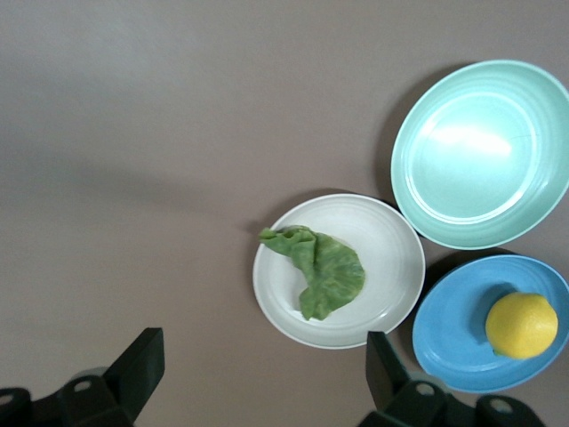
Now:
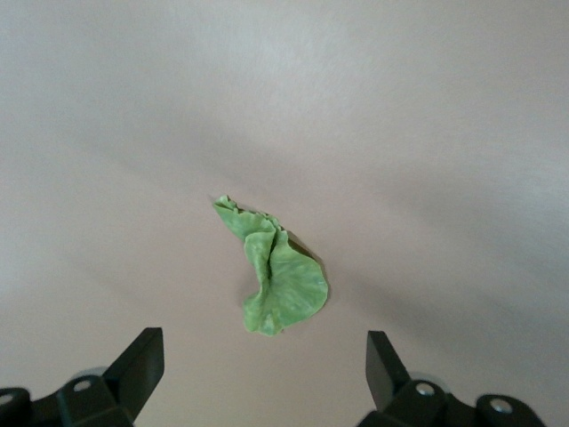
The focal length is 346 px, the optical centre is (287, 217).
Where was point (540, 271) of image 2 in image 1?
[208, 60]
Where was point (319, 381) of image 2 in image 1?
[95, 226]
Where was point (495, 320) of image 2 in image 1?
[197, 114]
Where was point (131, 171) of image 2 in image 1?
out of view
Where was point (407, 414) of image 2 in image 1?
on the gripper
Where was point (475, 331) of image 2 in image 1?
[187, 129]
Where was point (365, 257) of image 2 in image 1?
[81, 92]
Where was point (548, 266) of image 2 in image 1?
[211, 54]
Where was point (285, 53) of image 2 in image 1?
out of view
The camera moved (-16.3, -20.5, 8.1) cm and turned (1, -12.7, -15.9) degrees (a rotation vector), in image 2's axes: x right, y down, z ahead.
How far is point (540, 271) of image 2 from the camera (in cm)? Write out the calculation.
Same point in image 1: (208, 60)
Lens distortion: small
Corrected for the turn = (208, 60) rotated by (-1, 12.7, 15.9) degrees = (329, 64)
Shift in x = 329 − 540 = -211 px
Pixels from centre = 329 − 287 = 42 px
Depth = (focal length × move right − pixels from centre × move ahead) ÷ shift = (346 × (-16.3) − 42 × 8.1) ÷ (-211) = (-5639.8 − 340.2) ÷ (-211) = -5980 ÷ (-211) = 28.3 cm
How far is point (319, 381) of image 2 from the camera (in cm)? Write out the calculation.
Same point in image 1: (95, 226)
Lens distortion: small
Corrected for the turn = (95, 226) rotated by (-1, 12.7, 15.9) degrees = (188, 193)
Shift in y = 193 − 381 = -188 px
Pixels from centre = 193 − 217 = -24 px
Depth = (focal length × move down − pixels from centre × move ahead) ÷ shift = (346 × (-20.5) − (-24) × 8.1) ÷ (-188) = (-7093 − (-194.4)) ÷ (-188) = -6898.6 ÷ (-188) = 36.7 cm
